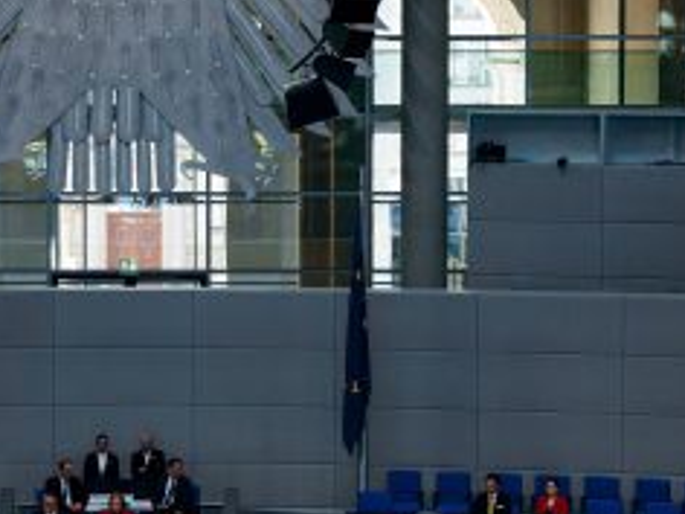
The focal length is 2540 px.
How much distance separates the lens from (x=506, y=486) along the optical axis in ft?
83.7

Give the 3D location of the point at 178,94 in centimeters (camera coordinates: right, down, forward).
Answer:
(-114, -113, 1772)

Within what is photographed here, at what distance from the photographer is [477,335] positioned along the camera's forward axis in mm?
26457

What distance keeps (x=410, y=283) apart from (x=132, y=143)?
33.0 ft

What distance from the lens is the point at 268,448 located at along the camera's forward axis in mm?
26598

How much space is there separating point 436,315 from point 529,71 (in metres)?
3.56

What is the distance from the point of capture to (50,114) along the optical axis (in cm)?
1730

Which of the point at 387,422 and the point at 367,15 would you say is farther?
the point at 387,422

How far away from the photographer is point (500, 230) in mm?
27712

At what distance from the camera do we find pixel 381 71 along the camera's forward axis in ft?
93.6

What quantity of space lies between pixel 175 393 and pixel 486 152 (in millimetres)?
4402

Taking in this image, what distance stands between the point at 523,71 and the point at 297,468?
210 inches

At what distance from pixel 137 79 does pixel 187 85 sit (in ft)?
1.46

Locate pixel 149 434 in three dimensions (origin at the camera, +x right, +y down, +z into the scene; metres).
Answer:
(-2.00, 1.84, 26.33)

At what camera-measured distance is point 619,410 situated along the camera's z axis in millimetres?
26282

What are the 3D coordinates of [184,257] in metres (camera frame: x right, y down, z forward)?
(-1.76, 0.00, 28.36)

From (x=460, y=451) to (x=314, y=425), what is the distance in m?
1.53

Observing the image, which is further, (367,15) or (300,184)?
(300,184)

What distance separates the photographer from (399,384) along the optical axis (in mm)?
26514

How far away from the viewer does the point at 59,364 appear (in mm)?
26371

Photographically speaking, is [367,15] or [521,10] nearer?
[367,15]
